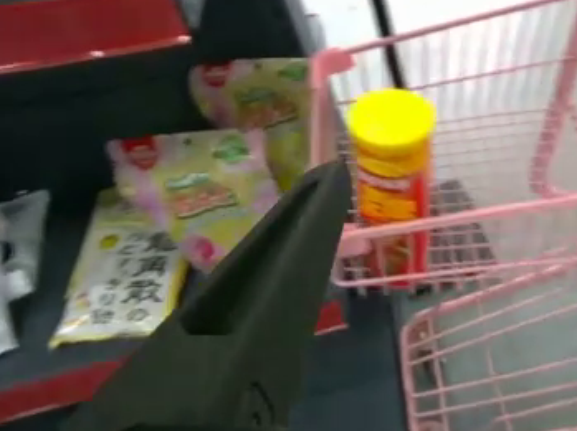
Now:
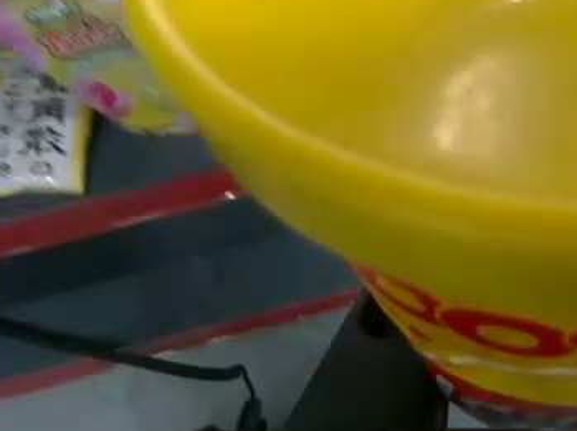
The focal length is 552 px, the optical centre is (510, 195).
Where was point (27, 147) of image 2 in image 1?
[130, 297]
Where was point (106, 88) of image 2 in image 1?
[207, 242]
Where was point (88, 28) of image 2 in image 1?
[209, 193]
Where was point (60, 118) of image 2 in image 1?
[161, 271]
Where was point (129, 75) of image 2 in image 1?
[230, 230]
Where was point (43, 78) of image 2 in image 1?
[153, 239]
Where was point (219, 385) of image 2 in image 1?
out of view
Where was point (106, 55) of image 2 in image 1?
[214, 213]
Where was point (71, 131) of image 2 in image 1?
[169, 281]
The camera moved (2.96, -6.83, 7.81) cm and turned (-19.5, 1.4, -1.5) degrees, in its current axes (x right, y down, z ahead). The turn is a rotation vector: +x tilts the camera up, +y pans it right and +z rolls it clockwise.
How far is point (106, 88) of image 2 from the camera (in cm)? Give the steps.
Same point in image 1: (207, 242)
Lens distortion: small
Corrected for the turn = (207, 242) rotated by (19.5, -1.4, 1.5) degrees = (180, 41)
Shift in x = 180 - 106 = 74 px
Pixels from centre = 180 - 510 = -330 px
Depth = (focal length * move right - pixels from centre * move ahead) / shift = (552 * 2.96 - (-330) * 7.81) / 74 = (1633.92 - (-2577.3)) / 74 = 4211.22 / 74 = 56.9 cm
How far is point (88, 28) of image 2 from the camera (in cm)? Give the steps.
Same point in image 1: (209, 193)
Lens distortion: small
Corrected for the turn = (209, 193) rotated by (19.5, -1.4, 1.5) degrees = (173, -13)
Shift in x = 173 - 88 = 85 px
Pixels from centre = 173 - 510 = -337 px
Depth = (focal length * move right - pixels from centre * move ahead) / shift = (552 * 2.96 - (-337) * 7.81) / 85 = (1633.92 - (-2631.97)) / 85 = 4265.89 / 85 = 50.2 cm
